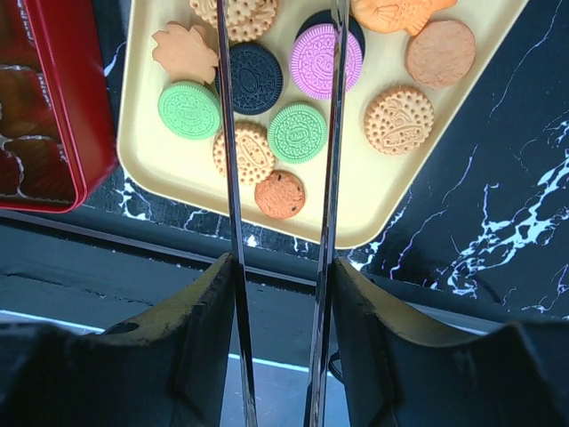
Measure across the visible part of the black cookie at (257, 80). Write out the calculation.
Real size ≈ 4.4 cm
Endpoints: (255, 43), (259, 113)
Apparent size = √((259 - 255)² + (113 - 43)²) = 70 px
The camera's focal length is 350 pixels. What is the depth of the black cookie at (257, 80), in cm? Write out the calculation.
Distance from the camera = focal length × real size / apparent size = 350 × 4.4 / 70 = 22.0 cm
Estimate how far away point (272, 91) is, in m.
0.233
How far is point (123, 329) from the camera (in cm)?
7.3
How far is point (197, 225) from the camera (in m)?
0.313
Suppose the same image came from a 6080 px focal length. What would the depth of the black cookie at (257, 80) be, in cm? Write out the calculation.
Distance from the camera = focal length × real size / apparent size = 6080 × 4.4 / 70 = 382.2 cm
